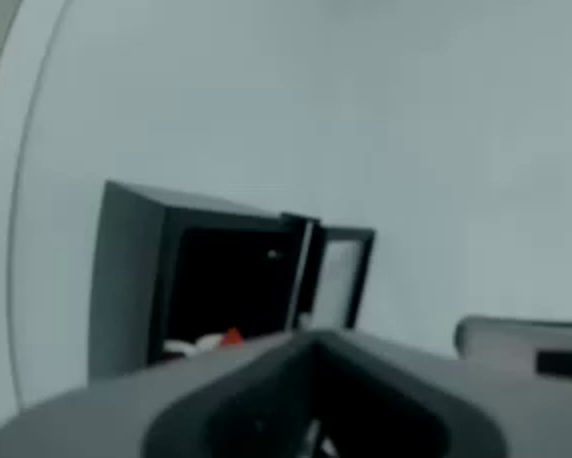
**Could you estimate how far the point at (95, 365) is from the camera? Tell me briefly.**
Along the camera's viewing axis, the point at (95, 365) is 69.0 cm out.

**What distance is the point at (97, 313) from the camera at? Tell me briefly.**
The point at (97, 313) has a depth from the camera of 67.0 cm.

**How much distance separates the camera from the point at (529, 5)? Tell me briefly.**
From the viewpoint of this photo, the point at (529, 5) is 63.6 cm away.

